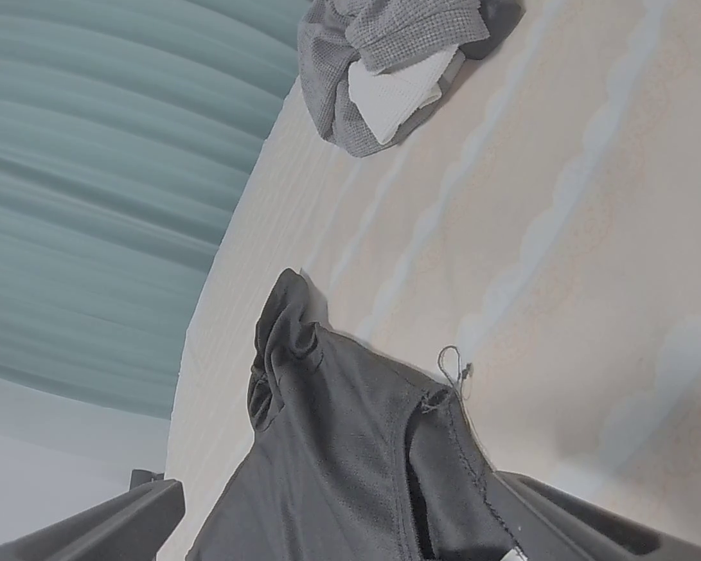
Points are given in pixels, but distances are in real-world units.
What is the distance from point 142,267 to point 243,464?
1.591 metres

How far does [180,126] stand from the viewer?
4.147 ft

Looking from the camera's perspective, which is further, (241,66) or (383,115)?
(241,66)

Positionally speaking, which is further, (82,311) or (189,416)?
(82,311)

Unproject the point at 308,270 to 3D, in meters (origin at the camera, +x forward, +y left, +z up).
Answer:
(0.357, 0.045, 0.011)

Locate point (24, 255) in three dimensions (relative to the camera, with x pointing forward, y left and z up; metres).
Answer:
(1.285, 1.709, 0.181)

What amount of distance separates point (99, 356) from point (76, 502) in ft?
3.355

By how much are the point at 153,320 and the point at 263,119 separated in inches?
50.38

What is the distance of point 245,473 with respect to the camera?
1.034 ft

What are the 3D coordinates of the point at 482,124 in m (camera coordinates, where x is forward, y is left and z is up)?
(0.195, -0.083, 0.098)

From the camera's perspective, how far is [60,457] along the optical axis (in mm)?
1571

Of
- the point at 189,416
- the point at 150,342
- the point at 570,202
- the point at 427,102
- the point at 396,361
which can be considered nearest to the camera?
the point at 570,202

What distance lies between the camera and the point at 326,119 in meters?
0.354

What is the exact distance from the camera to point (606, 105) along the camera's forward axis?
4.89 inches

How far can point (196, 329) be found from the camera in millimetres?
1118

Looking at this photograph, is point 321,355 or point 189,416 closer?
point 321,355

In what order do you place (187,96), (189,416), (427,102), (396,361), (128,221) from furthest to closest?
(128,221), (187,96), (189,416), (427,102), (396,361)

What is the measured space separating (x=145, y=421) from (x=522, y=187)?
2.821 meters

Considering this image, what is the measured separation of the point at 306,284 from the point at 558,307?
256 mm

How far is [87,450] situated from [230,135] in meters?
2.271

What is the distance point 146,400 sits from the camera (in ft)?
6.836

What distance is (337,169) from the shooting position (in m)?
0.378

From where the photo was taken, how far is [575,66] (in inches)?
5.62
